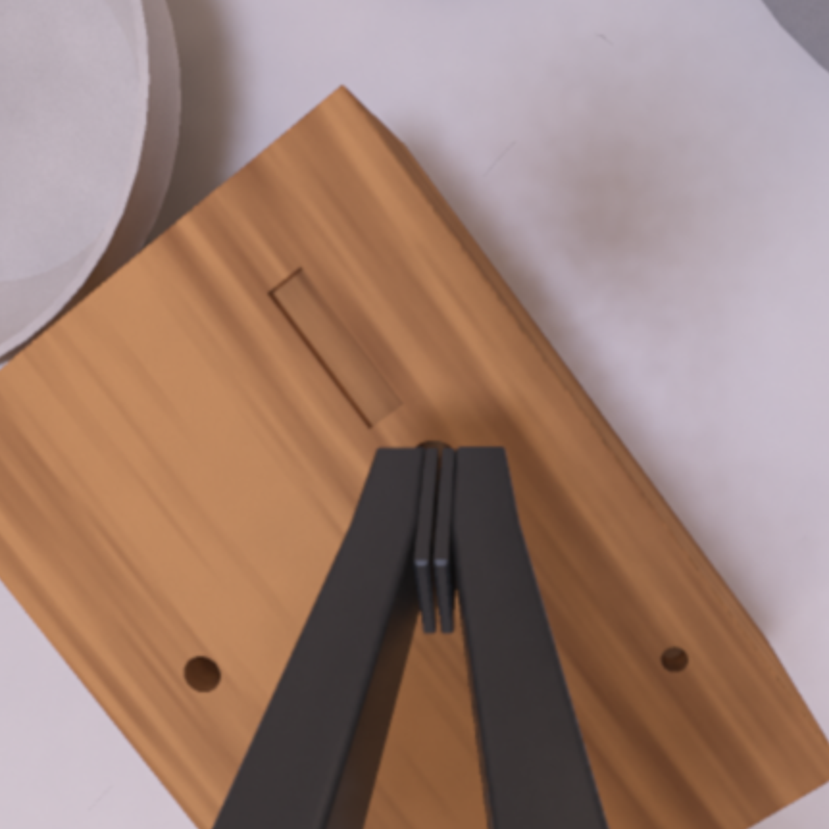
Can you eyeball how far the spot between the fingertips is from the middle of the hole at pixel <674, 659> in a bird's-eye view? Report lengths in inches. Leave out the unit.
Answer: 2.4
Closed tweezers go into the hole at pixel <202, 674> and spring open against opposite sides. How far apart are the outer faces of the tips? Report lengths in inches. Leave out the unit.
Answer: 0.3
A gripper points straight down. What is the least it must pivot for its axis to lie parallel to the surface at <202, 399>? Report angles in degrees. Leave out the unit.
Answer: 90
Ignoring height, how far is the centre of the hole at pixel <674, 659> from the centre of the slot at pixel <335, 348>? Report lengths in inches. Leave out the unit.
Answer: 3.8
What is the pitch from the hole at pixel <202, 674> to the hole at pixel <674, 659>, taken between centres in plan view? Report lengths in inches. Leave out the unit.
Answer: 4.0
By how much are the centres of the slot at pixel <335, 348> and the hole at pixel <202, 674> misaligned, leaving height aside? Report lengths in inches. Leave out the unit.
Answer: 3.1
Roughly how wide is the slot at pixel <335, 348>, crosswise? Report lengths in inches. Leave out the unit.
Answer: 0.4
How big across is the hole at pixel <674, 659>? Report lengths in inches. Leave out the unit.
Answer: 0.2
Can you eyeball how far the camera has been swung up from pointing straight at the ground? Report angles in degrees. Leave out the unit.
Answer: 14
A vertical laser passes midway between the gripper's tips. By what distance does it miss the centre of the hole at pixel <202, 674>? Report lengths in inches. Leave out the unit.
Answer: 3.1
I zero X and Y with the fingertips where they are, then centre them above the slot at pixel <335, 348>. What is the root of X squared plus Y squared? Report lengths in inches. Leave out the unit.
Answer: 1.3
